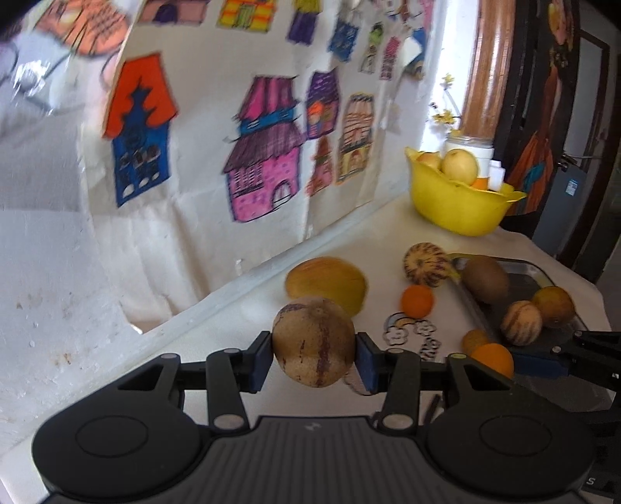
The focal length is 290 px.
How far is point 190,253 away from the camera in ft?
0.572

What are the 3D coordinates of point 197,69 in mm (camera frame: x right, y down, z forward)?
(-63, -110, 121)

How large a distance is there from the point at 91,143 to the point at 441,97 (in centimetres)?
54.0

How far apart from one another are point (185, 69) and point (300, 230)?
0.182 m

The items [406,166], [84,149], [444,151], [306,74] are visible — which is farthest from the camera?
[406,166]

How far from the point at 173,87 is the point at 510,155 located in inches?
34.40

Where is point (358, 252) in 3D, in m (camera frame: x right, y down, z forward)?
(0.054, -0.019, 0.343)

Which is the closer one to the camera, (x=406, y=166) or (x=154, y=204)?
(x=154, y=204)

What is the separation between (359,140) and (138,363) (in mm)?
310

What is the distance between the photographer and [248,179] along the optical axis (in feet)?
0.651

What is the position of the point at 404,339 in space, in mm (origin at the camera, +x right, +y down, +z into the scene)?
(81, 62, 242)

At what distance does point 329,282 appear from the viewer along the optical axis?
0.222m

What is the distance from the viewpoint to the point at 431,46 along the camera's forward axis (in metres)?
0.357

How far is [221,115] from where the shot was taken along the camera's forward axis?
0.498ft

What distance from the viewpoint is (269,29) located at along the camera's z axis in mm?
136

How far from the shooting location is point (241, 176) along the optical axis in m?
0.191

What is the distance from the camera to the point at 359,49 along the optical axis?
0.223 m

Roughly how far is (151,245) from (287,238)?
0.428 feet

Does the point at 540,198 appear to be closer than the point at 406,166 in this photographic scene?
No

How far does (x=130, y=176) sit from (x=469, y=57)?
59.5 centimetres

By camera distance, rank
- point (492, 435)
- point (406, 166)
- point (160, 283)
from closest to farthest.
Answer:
point (492, 435) < point (160, 283) < point (406, 166)

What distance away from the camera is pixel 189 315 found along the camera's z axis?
0.209 metres
